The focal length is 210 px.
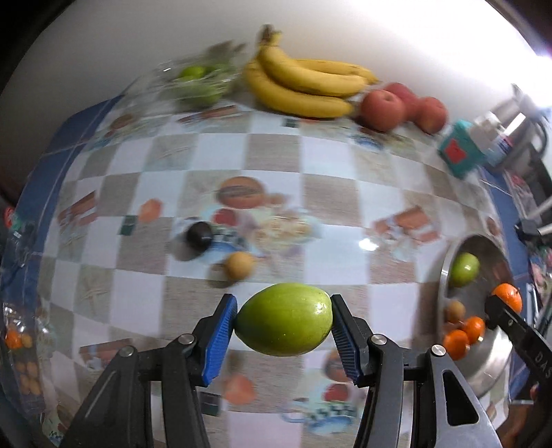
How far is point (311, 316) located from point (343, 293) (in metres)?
0.11

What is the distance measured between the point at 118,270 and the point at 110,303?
3.8cm

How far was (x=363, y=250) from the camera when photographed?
8.16 inches

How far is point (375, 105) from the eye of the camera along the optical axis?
0.24 meters

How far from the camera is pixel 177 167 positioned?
0.729 ft

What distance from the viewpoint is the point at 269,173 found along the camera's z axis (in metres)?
0.23

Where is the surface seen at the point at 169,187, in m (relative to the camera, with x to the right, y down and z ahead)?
(-0.126, -0.063, 0.213)

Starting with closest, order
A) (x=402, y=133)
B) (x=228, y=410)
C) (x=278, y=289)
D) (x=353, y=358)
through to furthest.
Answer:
(x=353, y=358)
(x=278, y=289)
(x=228, y=410)
(x=402, y=133)

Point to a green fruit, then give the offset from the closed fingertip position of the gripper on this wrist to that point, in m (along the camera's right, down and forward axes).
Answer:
(285, 319), offset (0.003, -0.001, -0.042)

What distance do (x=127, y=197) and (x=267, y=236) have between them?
18.0cm

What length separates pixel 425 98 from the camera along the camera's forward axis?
10.44 inches

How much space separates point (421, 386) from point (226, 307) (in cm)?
9.4

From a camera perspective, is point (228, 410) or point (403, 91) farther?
point (403, 91)

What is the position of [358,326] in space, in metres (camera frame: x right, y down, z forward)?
(0.034, 0.036, 0.081)

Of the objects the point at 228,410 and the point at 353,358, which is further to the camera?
the point at 228,410

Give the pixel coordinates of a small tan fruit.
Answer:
(238, 265)

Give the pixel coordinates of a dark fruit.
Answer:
(199, 235)

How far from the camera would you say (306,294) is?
9.6 cm

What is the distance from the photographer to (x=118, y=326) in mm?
158

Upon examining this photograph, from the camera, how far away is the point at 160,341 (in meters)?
0.16
